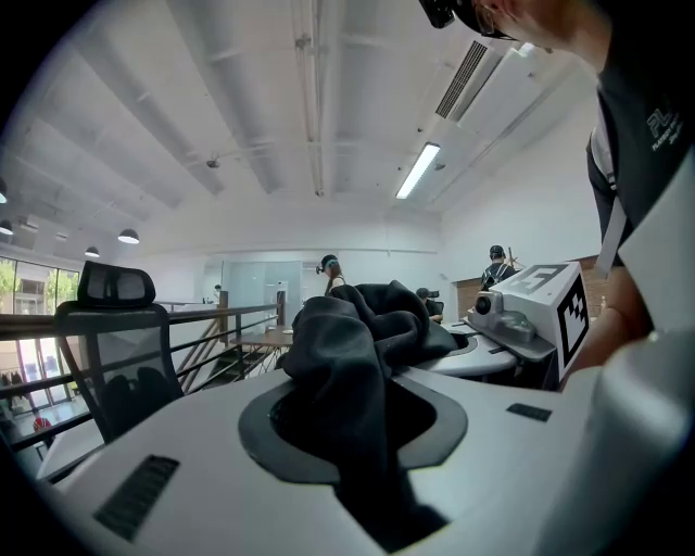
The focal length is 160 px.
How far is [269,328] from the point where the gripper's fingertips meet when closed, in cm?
215.1

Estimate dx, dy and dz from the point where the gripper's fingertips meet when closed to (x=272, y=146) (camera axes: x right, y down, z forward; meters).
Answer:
(-1.144, -2.046, 1.835)

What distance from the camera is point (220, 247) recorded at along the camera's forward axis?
3.103 metres

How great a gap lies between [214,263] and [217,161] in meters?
3.486

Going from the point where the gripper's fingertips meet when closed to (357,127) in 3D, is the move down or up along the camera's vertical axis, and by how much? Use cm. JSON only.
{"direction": "up", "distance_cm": 216.2}

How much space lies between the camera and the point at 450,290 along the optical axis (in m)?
3.456

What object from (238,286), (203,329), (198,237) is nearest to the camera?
(203,329)

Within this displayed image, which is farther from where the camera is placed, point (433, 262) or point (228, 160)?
point (433, 262)

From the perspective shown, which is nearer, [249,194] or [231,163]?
[231,163]

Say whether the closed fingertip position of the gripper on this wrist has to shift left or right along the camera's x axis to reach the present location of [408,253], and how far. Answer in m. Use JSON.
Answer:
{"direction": "right", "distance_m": 1.340}

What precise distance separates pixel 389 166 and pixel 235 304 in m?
5.336

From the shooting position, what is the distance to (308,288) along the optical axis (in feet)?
16.382

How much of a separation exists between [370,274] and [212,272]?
178.20 inches

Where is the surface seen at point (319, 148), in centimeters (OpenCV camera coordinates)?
(-42.6, -200.0, 211.5)

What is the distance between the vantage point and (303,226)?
3.295 m

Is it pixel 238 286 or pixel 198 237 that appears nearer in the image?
pixel 198 237

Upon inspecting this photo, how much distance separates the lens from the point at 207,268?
154.33 inches

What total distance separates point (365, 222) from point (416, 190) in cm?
125.0

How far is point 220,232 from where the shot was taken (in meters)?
3.112

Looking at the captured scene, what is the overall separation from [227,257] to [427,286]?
217.83 inches

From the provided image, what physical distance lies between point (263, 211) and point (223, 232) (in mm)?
1064

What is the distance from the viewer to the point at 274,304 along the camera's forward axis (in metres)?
2.670

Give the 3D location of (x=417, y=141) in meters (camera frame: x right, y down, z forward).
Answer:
(1.063, -2.079, 1.956)

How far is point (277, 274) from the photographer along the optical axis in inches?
182.65

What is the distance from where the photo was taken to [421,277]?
344.7cm

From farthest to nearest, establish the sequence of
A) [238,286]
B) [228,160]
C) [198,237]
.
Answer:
1. [238,286]
2. [198,237]
3. [228,160]

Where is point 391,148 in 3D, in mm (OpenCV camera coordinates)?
(678, -2010, 2099)
